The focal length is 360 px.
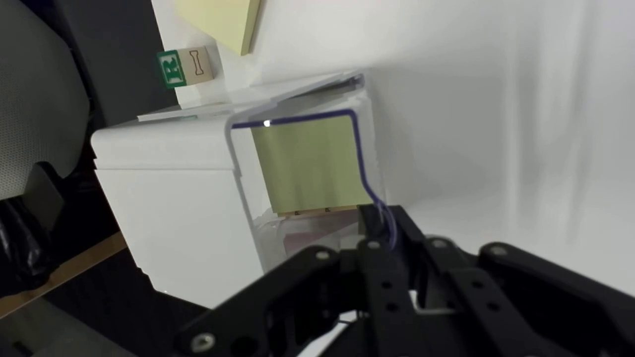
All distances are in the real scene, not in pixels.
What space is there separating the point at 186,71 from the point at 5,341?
4.063m

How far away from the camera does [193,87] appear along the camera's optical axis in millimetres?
345

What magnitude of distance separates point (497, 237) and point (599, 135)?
84 mm

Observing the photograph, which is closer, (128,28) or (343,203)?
(343,203)

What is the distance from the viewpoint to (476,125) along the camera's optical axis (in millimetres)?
220

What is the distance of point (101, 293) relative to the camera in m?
2.638

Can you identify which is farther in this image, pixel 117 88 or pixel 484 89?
pixel 117 88

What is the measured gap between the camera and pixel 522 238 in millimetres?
232

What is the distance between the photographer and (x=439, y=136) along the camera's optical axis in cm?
23.5

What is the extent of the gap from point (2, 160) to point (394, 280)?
949 millimetres

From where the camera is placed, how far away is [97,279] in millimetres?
2570

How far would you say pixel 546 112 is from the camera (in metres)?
0.199

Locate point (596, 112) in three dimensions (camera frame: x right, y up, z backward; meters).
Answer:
(0.142, 0.036, -0.187)

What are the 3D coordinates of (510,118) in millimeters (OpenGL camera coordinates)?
(109, 36, -209)

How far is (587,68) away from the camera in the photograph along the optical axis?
182 mm

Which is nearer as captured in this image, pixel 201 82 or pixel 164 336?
pixel 201 82

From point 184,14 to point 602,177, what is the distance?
32.5 cm

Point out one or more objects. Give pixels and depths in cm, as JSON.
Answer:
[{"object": "yellow square", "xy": [313, 164], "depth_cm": 22.3}]
